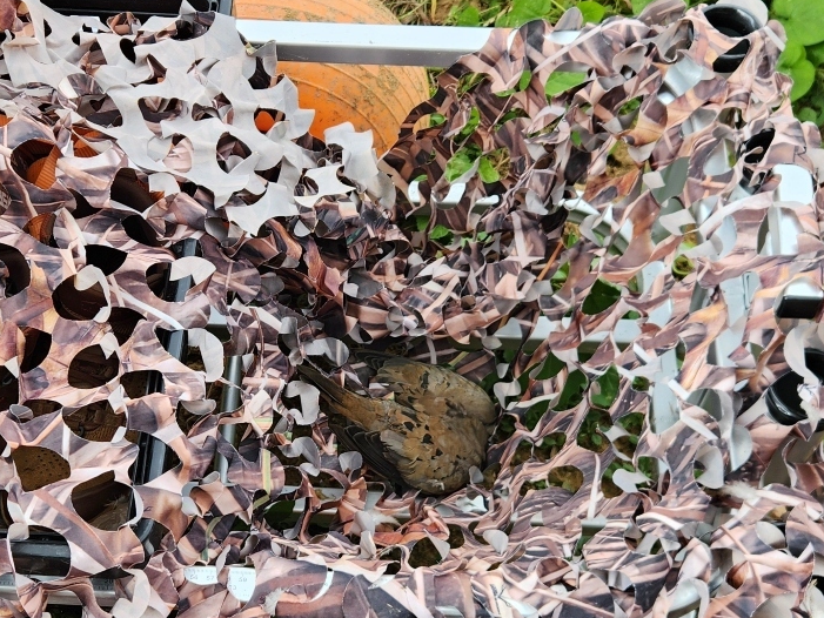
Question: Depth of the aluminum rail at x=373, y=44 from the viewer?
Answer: It's 1146 mm away.

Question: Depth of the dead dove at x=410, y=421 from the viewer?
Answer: It's 1185 mm away.

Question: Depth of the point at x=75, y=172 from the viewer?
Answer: It's 913 mm away.

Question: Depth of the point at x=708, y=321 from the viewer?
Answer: It's 897 mm away.

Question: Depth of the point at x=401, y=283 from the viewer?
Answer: It's 1160 mm away.

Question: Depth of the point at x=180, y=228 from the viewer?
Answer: It's 967 mm away.

